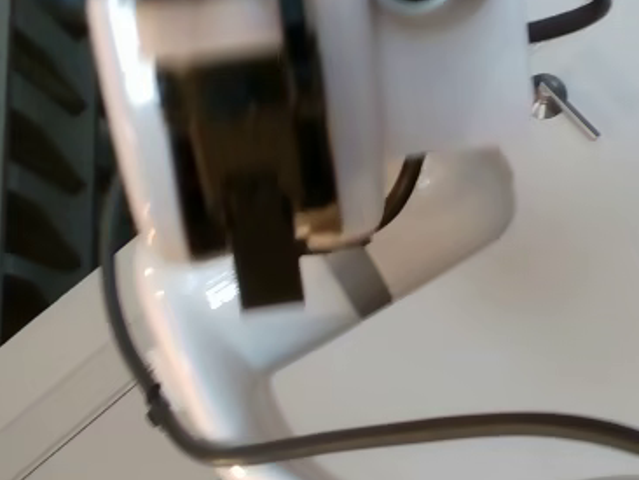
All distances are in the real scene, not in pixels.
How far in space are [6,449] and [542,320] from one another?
70.9cm

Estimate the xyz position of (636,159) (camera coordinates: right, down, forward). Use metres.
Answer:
(0.414, -0.105, 1.366)

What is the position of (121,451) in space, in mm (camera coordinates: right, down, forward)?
(-250, 267, 1387)

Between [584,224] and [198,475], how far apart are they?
0.58m

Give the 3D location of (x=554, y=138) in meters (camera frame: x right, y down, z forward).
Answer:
(0.312, -0.135, 1.394)

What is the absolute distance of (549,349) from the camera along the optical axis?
1330 millimetres

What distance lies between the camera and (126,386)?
1409mm

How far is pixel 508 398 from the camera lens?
4.338 ft

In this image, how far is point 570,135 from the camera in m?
1.39

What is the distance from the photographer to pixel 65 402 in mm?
1424

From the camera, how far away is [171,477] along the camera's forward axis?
1365 millimetres

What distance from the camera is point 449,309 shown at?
1.37m

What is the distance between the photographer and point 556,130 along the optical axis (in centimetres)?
139.6

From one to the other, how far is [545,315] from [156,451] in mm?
522

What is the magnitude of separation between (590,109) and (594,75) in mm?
47

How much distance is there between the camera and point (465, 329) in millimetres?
1357
